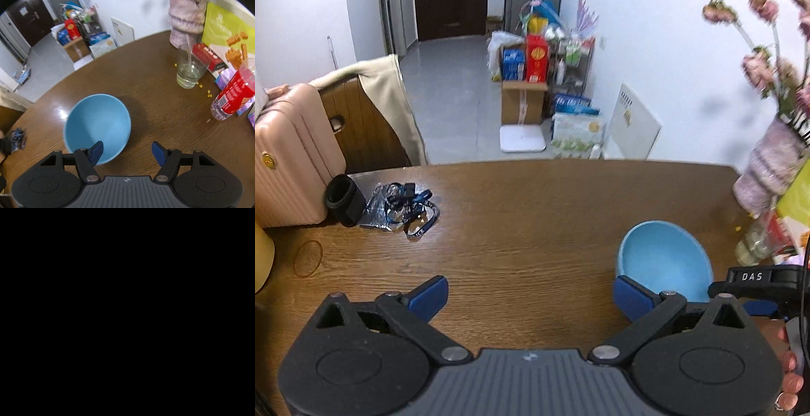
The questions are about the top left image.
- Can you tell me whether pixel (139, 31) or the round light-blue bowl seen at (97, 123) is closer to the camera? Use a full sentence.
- Comparing how far pixel (139, 31) and the round light-blue bowl seen at (97, 123) are from the camera, the nearer is the round light-blue bowl seen at (97, 123).
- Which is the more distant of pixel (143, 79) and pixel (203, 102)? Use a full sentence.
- In this photo, of pixel (143, 79) and pixel (203, 102), the more distant one is pixel (143, 79).
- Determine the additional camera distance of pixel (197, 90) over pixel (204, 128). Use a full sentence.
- The additional distance from the camera to pixel (197, 90), beyond pixel (204, 128), is 44 millimetres.
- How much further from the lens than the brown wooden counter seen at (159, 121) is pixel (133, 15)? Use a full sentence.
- Taking the brown wooden counter seen at (159, 121) as the reference, pixel (133, 15) is farther away by 329 millimetres.
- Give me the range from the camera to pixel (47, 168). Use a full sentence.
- The range from the camera to pixel (47, 168) is 54 millimetres.
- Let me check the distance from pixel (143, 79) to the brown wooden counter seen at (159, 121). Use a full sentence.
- A string stretched from pixel (143, 79) to the brown wooden counter seen at (159, 121) would measure 142 millimetres.
